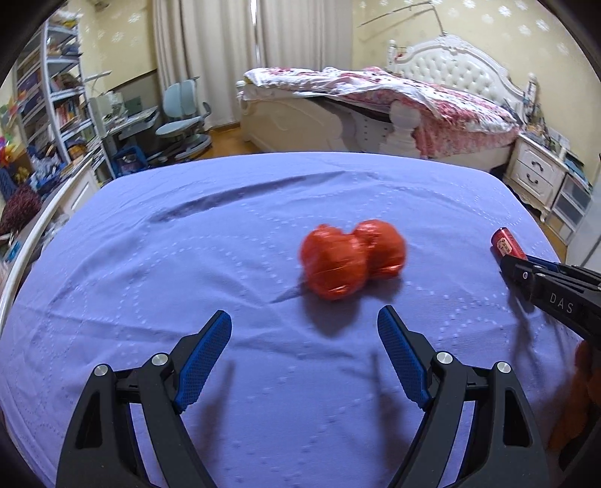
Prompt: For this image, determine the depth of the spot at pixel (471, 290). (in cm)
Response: about 14.2 cm

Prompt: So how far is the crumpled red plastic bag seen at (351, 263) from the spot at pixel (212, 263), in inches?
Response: about 4.4 in

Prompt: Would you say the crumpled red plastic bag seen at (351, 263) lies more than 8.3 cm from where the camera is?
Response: yes

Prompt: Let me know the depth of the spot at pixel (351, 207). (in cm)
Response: about 21.8 cm

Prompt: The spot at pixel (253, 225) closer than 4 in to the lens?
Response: no

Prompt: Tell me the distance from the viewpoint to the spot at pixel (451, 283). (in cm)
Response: about 14.9 cm

